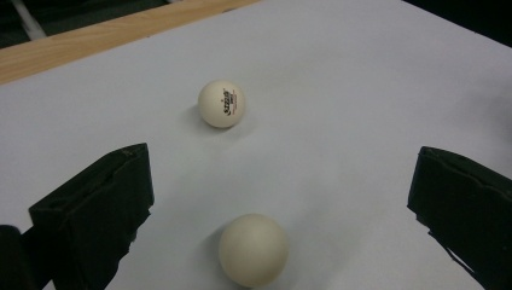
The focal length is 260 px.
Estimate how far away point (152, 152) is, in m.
0.211
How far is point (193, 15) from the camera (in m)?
0.391
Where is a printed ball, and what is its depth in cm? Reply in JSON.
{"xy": [221, 104], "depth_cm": 20.6}
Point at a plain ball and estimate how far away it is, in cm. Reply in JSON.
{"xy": [252, 249], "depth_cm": 13.7}
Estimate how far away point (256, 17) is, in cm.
36.3
